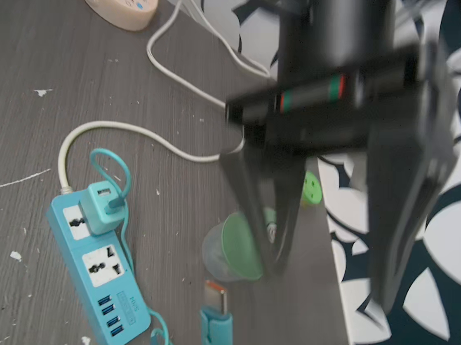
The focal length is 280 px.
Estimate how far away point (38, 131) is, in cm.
32.4
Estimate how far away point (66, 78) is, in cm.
36.7
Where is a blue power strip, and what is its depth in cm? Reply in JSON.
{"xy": [103, 276], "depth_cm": 28.8}
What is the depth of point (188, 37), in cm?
56.2
